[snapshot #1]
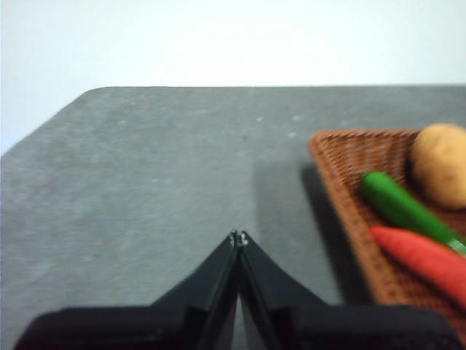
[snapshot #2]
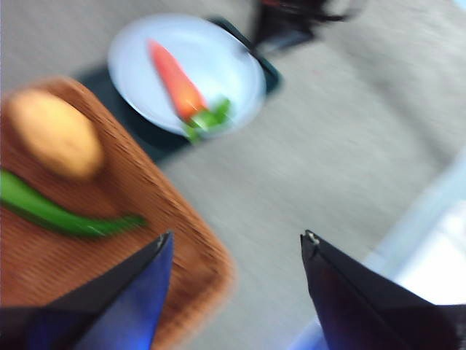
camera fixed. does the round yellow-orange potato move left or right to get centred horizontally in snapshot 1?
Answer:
Left
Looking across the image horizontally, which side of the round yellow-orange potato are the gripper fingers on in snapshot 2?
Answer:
Right
